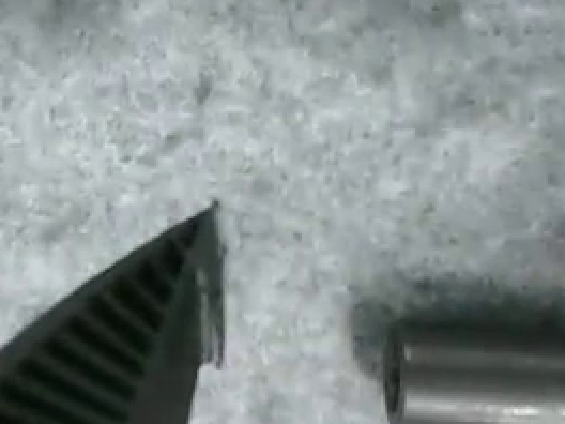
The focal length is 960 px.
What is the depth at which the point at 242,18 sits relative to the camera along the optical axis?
0.508ft

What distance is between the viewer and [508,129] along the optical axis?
0.163 meters

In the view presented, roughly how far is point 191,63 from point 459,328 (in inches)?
2.56

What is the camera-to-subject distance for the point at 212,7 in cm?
15.4

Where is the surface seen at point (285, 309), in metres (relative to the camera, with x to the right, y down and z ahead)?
(0.001, 0.017, 0.172)

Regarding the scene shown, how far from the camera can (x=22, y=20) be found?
154mm

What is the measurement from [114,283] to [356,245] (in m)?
0.062

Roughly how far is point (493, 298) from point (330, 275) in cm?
2.9

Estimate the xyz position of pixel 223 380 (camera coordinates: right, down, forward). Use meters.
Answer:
(-0.010, 0.029, 0.176)

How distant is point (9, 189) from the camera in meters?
0.163

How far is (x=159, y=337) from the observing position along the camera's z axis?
11.1 cm

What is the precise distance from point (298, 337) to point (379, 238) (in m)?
0.023

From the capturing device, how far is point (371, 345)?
175 millimetres

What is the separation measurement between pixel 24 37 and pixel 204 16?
29mm

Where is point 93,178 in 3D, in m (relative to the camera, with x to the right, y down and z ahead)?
(-0.032, -0.006, 0.163)

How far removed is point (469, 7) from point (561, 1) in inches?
0.60

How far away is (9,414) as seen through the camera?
0.314ft

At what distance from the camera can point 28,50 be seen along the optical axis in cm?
15.5
